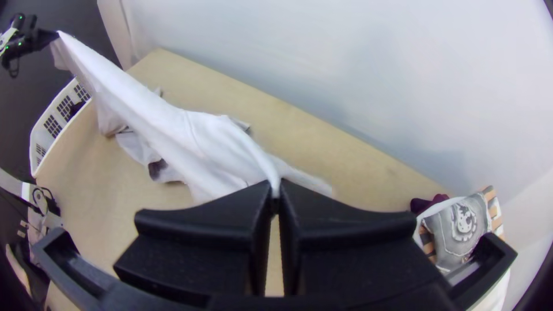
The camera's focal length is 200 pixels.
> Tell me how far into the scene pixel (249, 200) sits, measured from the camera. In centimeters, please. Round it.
I'd estimate 7 centimeters.
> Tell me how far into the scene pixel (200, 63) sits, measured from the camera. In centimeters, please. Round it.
I'd estimate 62 centimeters.
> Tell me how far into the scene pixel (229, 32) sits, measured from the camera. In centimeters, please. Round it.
I'd estimate 47 centimeters.
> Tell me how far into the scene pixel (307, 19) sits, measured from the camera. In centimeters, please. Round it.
I'd estimate 35 centimeters.
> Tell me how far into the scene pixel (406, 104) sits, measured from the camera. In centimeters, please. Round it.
I'd estimate 37 centimeters.
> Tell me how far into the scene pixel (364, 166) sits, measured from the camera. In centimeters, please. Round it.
I'd estimate 40 centimeters.
